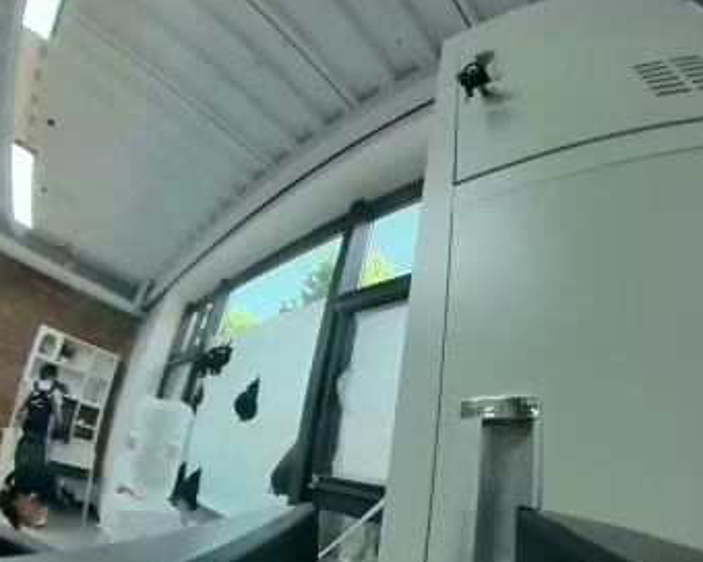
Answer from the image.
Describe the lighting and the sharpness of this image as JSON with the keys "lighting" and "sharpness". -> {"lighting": "daylight from the windows plus bright ceiling lights", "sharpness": "somewhat soft, with little fine detail"}
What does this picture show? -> It shows a tilted, wide-angle view of a room with a large pale cabinet on the right, windows in the middle, and two people near a white shelf on the left.
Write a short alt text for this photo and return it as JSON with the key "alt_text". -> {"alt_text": "Tilted indoor view of a pale cabinet beside dark-framed windows, with people and a white shelf in the background"}
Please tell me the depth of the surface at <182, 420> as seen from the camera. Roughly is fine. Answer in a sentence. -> That's 1298 millimeters.
